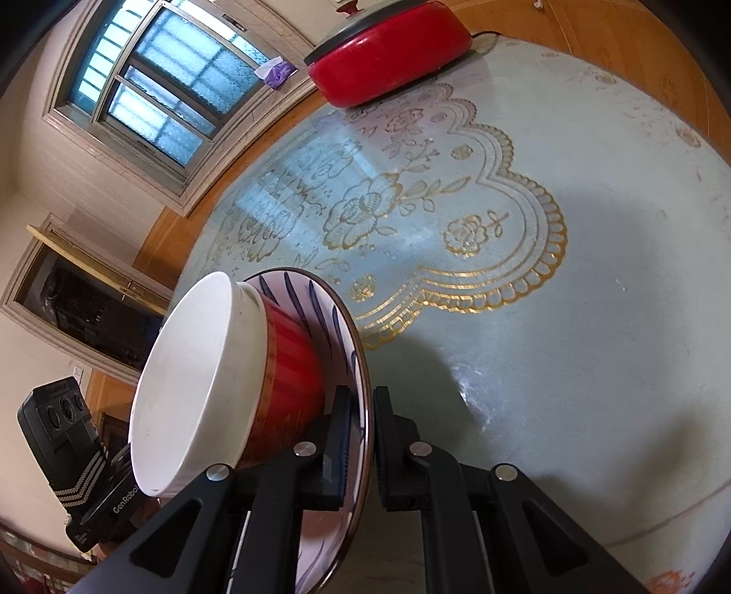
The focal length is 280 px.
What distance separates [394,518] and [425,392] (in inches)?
2.53

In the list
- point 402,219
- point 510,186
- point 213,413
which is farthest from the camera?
point 402,219

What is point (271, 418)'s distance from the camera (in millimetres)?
98

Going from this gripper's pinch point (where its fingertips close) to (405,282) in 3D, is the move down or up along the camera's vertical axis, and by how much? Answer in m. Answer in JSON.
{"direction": "up", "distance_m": 0.057}

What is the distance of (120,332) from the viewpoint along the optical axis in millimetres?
2397

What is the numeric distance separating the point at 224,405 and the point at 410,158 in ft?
0.760

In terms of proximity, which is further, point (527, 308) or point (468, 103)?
point (468, 103)

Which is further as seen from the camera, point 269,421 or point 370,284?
point 370,284

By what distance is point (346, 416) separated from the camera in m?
0.090

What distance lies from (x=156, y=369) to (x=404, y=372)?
0.142 m

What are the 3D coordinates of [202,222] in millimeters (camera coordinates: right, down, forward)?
(-1069, -648, 1612)

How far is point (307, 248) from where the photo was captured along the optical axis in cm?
24.5

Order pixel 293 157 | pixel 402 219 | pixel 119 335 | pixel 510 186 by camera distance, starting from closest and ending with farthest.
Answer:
pixel 510 186 < pixel 402 219 < pixel 293 157 < pixel 119 335

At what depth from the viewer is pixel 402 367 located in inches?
5.57

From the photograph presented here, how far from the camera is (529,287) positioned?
116 mm

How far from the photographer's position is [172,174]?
136.5cm

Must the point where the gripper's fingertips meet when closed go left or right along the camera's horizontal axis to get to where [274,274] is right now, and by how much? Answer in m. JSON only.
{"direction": "left", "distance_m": 0.048}

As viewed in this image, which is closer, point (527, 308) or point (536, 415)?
point (536, 415)

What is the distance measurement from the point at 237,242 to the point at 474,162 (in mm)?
359

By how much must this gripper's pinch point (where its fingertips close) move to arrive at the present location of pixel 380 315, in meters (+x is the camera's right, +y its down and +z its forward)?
(0.011, -0.038, 0.034)

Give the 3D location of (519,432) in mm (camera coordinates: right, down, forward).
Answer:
(65, 46, 93)

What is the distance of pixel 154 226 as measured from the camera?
1591mm

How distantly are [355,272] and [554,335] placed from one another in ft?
0.434

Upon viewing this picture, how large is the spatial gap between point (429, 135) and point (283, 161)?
13.94 inches

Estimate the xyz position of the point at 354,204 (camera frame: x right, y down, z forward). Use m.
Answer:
(-0.005, -0.099, 0.232)

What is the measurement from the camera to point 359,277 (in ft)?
0.614

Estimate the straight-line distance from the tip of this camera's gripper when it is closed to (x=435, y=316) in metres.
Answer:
0.055
